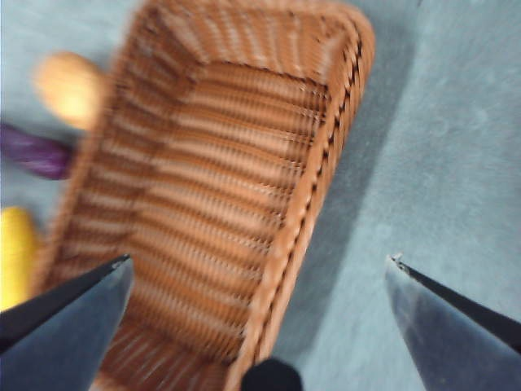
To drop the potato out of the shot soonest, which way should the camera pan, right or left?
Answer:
Right
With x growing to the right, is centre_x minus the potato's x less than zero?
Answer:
No
